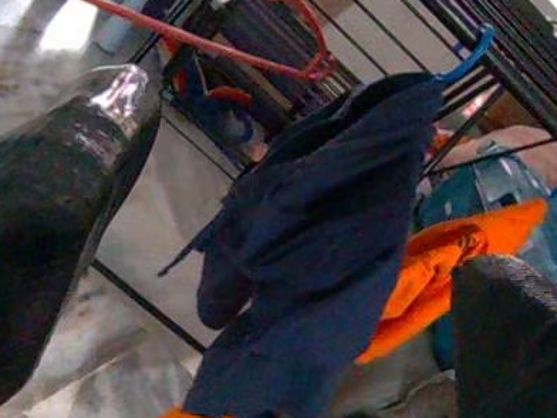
Of the two, point (549,367) and point (213,285), which one is farther back? Tell me briefly.
Point (213,285), by depth.
Guess how far point (229,360) is from the lens. A rough figure will do. Tell me briefly.
I'd say 506 mm.
Distance between point (213,285) and point (174,340) please
A rough figure will do. Tell me briefly.
About 490 mm apart.
Could you estimate how far point (263,299) is from the camera? A rough figure will do. Tell me briefly.
I'd say 518 mm.
Would point (174,340) be more than 500 mm from the camera in this shot?
Yes.
how far apart point (141,350) and point (229,360)
A rough figure will do. Tell me briefly.
About 598 mm apart.
